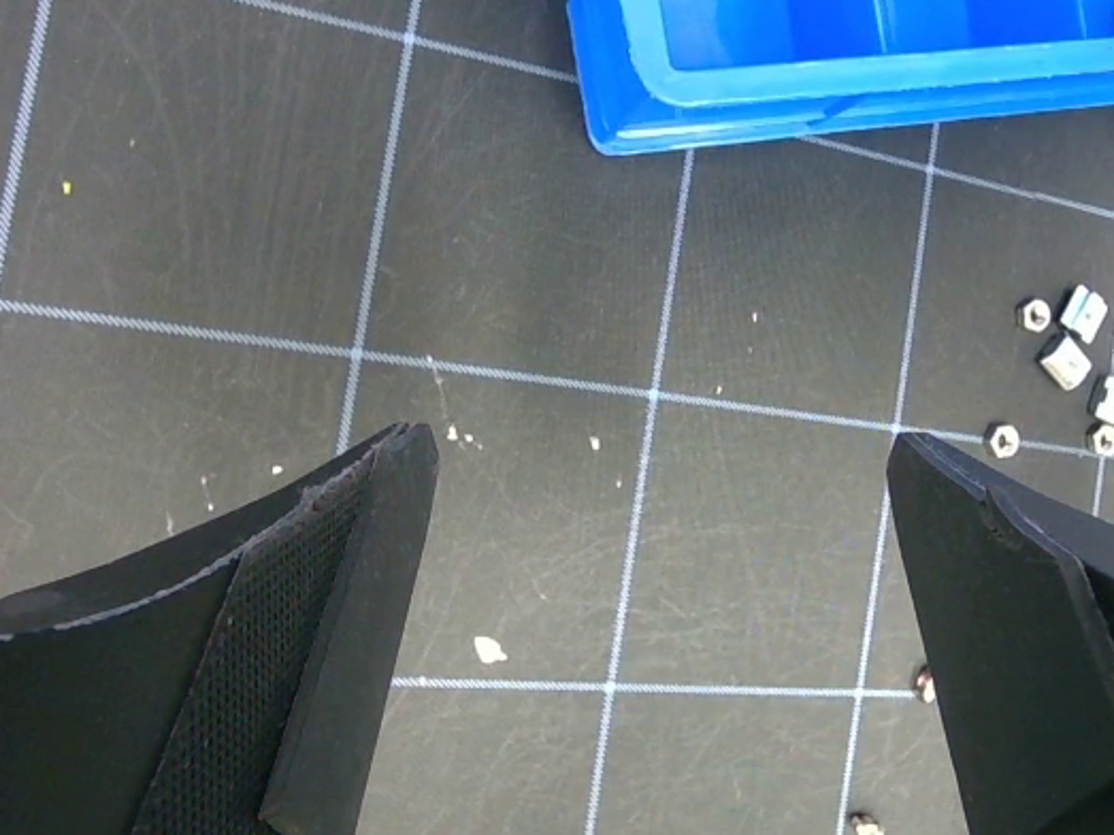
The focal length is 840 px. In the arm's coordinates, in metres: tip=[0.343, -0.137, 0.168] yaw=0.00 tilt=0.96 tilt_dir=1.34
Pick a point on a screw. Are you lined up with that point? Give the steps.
Screw: pixel (863, 825)
Spot straight below the gripper: (527, 422)
Offset right in the picture: about 0.136 m
Offset up in the picture: about -0.165 m
Picture right, in the arm's axes = (cos(yaw), sin(yaw)) = (cos(0.00), sin(0.00)) = (1.000, 0.000)
Picture up, in the arm's axes = (-sin(yaw), cos(yaw)) = (0.000, 1.000)
Move = offset right * picture right + offset up * picture up = 0.136 * (1.000, 0.000) + (-0.165) * (0.000, 1.000) = (0.136, -0.165) m
Target = tip + move = (0.343, -0.137) + (0.136, -0.165) = (0.479, -0.302) m
Distance to move = sqrt(0.136^2 + (-0.165)^2) = 0.214 m
Lined up (within 0.02 m)? 0.214 >= 0.02, so no
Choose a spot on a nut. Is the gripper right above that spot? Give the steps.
Nut: pixel (1002, 437)
Spot straight below the gripper: (527, 422)
Offset right in the picture: about 0.201 m
Offset up in the picture: about -0.009 m
Picture right, in the arm's axes = (cos(yaw), sin(yaw)) = (cos(0.00), sin(0.00)) = (1.000, 0.000)
Picture up, in the arm's axes = (-sin(yaw), cos(yaw)) = (0.000, 1.000)
Move = offset right * picture right + offset up * picture up = 0.201 * (1.000, 0.000) + (-0.009) * (0.000, 1.000) = (0.201, -0.009) m
Target = tip + move = (0.343, -0.137) + (0.201, -0.009) = (0.544, -0.146) m
Distance to move = sqrt(0.201^2 + (-0.009)^2) = 0.201 m
Lined up (within 0.02 m)? 0.201 >= 0.02, so no
